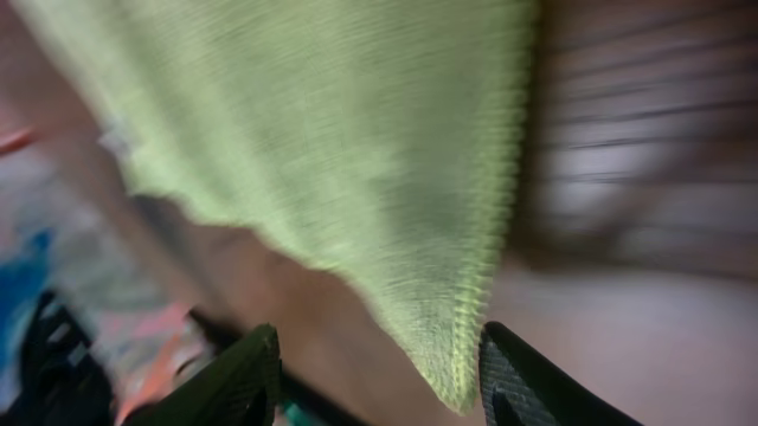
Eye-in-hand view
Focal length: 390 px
Measured along the approach axis, the fingertips are short of the lime-green cloth @ <320, 114> by 1.7 inches.
Centering the claw on the lime-green cloth @ <320, 114> means moving it 0.6 inches left and 2.0 inches up.
